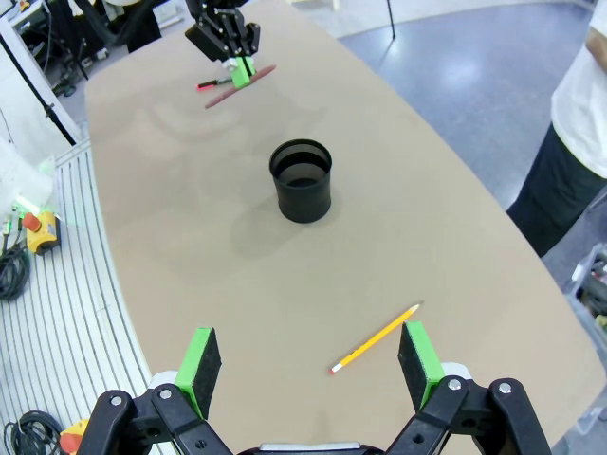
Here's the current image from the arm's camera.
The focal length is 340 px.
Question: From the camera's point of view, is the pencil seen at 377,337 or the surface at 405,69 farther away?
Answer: It would be the surface at 405,69.

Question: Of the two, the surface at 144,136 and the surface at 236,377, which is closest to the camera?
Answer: The surface at 236,377 is closest.

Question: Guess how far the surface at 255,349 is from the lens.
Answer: Roughly 0.444 meters.

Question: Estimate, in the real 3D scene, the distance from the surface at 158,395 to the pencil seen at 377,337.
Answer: ~0.380 meters

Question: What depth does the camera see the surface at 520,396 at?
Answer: About 0.080 meters.

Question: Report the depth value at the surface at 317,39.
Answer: Roughly 0.721 meters.

